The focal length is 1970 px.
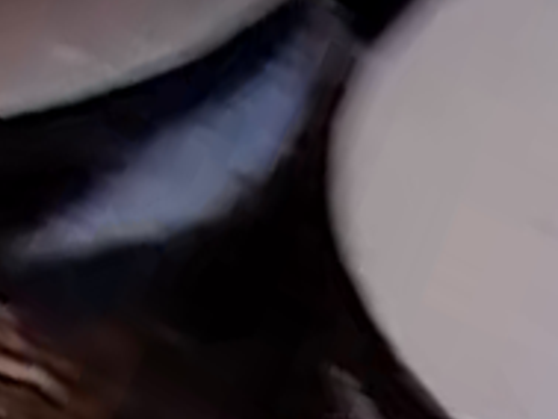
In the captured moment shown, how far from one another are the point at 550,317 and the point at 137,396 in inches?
10.15

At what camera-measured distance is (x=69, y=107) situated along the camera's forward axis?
0.822 meters

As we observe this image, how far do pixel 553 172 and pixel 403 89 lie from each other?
0.076 m

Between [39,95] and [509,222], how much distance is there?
206 millimetres

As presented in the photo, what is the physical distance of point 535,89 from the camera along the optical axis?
759 millimetres

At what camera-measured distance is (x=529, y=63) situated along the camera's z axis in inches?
29.93

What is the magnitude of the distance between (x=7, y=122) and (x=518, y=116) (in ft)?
0.709

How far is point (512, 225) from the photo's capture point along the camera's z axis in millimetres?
762

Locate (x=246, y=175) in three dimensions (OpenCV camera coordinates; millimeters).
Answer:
(-15, -16, 931)

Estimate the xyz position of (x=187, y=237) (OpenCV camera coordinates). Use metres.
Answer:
(-0.044, 0.013, 0.937)

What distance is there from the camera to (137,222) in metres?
0.940

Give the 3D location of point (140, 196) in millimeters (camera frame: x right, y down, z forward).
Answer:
(-66, -6, 940)

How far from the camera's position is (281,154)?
925 millimetres

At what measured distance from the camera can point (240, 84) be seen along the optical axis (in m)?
0.925

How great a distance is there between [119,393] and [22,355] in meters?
0.053

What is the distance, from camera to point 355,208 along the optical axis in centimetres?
80.0

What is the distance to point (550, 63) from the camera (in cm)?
75.7
